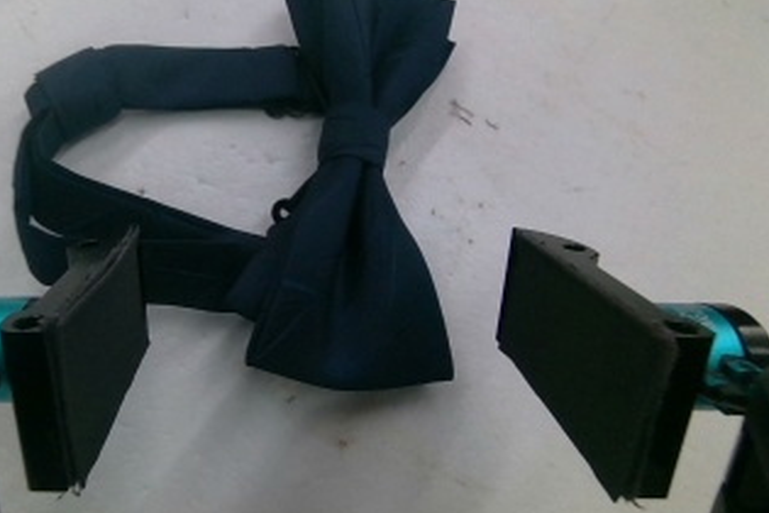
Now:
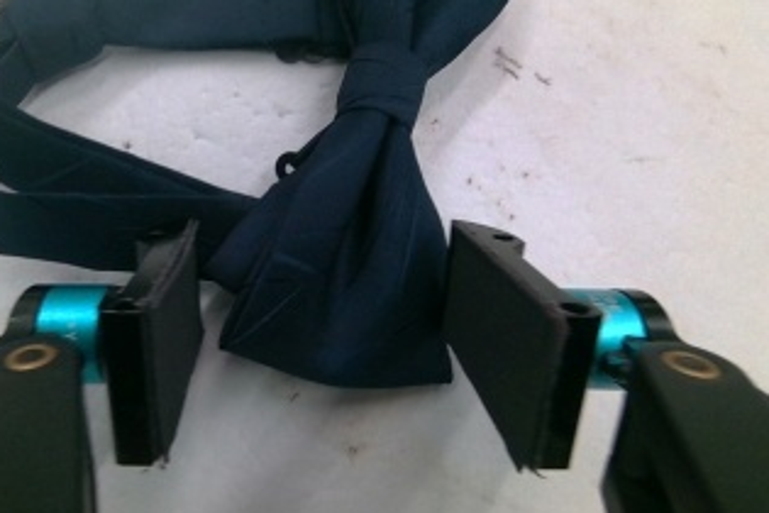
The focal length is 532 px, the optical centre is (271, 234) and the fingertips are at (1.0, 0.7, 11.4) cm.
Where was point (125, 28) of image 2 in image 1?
[139, 94]
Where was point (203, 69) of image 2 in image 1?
[204, 126]
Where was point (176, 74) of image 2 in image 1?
[181, 130]
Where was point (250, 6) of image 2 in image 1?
[242, 72]
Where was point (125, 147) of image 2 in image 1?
[141, 193]
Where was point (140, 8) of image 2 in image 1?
[151, 78]
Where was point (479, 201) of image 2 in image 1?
[442, 229]
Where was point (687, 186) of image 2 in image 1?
[618, 211]
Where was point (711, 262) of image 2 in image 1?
[641, 274]
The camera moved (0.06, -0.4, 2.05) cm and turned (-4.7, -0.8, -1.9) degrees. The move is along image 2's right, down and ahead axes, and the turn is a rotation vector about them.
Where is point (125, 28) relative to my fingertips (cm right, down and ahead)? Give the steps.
Same point in image 1: (139, 94)
Lens distortion: small
Corrected for the turn = (139, 94) rotated by (4.7, 0.8, 1.9) degrees = (149, 42)
Parallax in x = 149 - 125 = 24 px
Pixels from centre = 149 - 271 = -122 px
Depth = (focal length · move right - pixels from centre · move ahead) / parallax = (532 · 0.06 - (-122) · 2.05) / 24 = (31.92 - (-250.1)) / 24 = 282.02 / 24 = 11.8 cm
Right of the camera = (x - centre x) · depth / focal length = (125 - 271) · 11.8 / 532 = -3.2 cm
Down from the camera = (y - centre y) · depth / focal length = (28 - 234) · 11.8 / 532 = -4.6 cm
Offset = (right, down, depth) - fingertips = (-3.2, -4.6, 11.8) - (1.0, 0.7, 11.4) = (-4.2, -5.3, 0.4) cm
Between the fingers? no
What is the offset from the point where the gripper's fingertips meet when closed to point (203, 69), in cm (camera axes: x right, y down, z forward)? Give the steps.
Same point in image 1: (204, 126)
Lens distortion: small
Corrected for the turn = (204, 126) rotated by (4.7, 0.8, 1.9) degrees = (215, 78)
Parallax in x = 215 - 203 = 12 px
Pixels from centre = 215 - 271 = -56 px
Depth = (focal length · move right - pixels from centre · move ahead) / parallax = (532 · 0.06 - (-56) · 2.05) / 12 = (31.92 - (-114.8)) / 12 = 146.72 / 12 = 12.2 cm
Right of the camera = (x - centre x) · depth / focal length = (203 - 271) · 12.2 / 532 = -1.6 cm
Down from the camera = (y - centre y) · depth / focal length = (69 - 234) · 12.2 / 532 = -3.8 cm
Offset = (right, down, depth) - fingertips = (-1.6, -3.8, 12.2) - (1.0, 0.7, 11.4) = (-2.6, -4.5, 0.8) cm
Between the fingers? no
